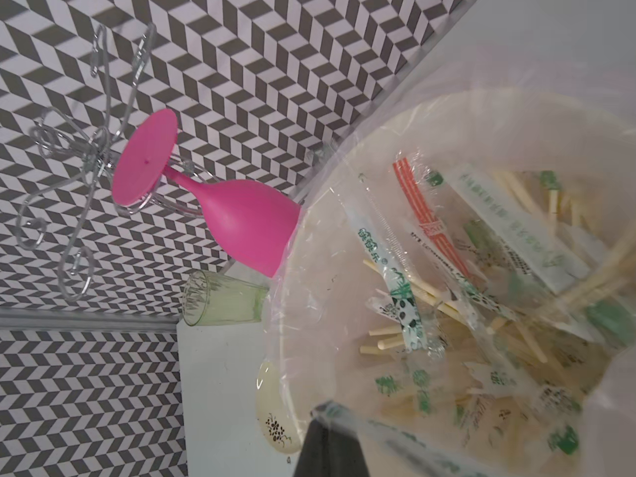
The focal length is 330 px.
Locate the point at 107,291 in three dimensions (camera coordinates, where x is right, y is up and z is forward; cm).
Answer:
(-45.3, -10.9, 70.3)

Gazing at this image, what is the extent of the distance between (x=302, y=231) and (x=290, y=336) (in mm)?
62

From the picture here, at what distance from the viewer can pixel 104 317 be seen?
30.09 inches

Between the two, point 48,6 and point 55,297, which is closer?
point 48,6

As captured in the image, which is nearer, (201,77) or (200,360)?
(201,77)

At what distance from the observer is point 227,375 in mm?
635

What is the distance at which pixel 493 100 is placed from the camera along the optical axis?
147 mm

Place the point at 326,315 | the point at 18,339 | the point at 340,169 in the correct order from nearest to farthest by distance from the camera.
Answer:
1. the point at 340,169
2. the point at 326,315
3. the point at 18,339

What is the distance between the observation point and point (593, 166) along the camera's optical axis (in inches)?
5.15

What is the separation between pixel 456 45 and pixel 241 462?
68.6cm

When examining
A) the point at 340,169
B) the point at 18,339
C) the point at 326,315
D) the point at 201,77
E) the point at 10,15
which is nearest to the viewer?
the point at 340,169

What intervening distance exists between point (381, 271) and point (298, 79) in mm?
346

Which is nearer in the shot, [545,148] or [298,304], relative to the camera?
[545,148]

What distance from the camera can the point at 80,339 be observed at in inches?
28.14

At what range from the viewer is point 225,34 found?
374mm

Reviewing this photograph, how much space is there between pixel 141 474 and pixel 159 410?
4.67 inches

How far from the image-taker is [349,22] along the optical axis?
0.41m

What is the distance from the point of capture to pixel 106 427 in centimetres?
66.2

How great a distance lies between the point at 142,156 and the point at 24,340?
0.66 m

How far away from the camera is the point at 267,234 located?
31.5 cm

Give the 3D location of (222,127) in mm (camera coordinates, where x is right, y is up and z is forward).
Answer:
(-134, 145, 468)

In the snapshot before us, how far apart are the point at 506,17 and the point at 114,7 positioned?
44.0 cm

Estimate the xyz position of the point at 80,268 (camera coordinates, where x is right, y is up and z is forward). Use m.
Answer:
(-0.451, -0.055, 0.619)
